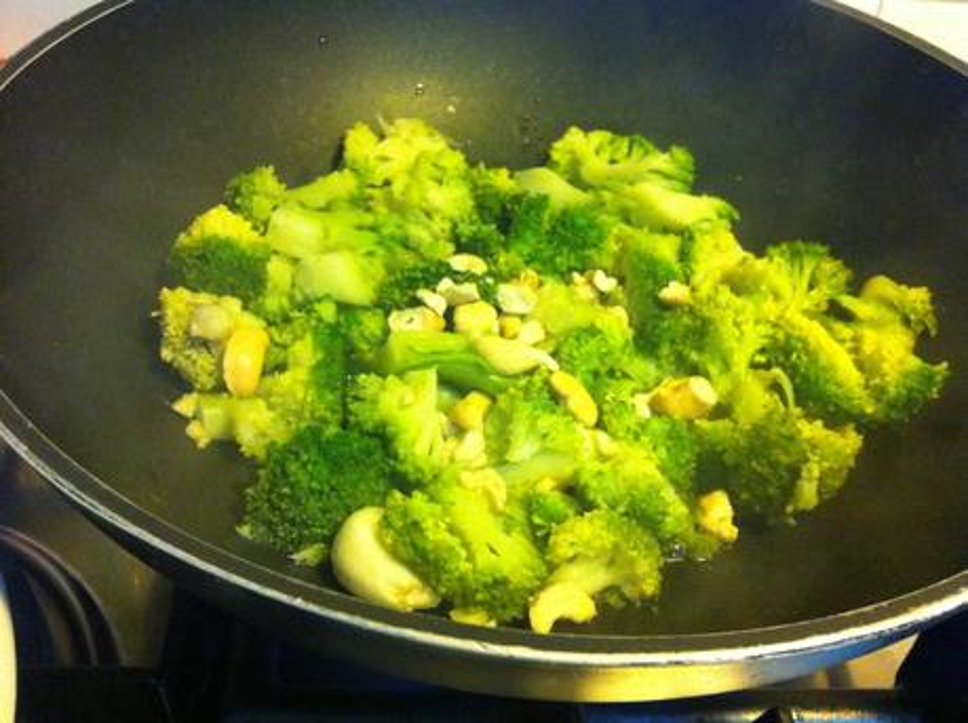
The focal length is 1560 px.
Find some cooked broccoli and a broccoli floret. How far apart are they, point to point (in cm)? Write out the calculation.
Cooked broccoli: at (526, 372), depth ≈ 44.8 cm
Broccoli floret: at (861, 357), depth ≈ 45.4 cm
Offset across the image ≈ 9.8 cm
Depth offset = 45.4 - 44.8 = 0.6 cm
Total distance = √(offset across the image² + depth offset²) = √(9.8² + 0.6²) = 9.8 cm
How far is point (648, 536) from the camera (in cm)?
40.9
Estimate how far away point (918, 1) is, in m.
0.517
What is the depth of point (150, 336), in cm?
44.7
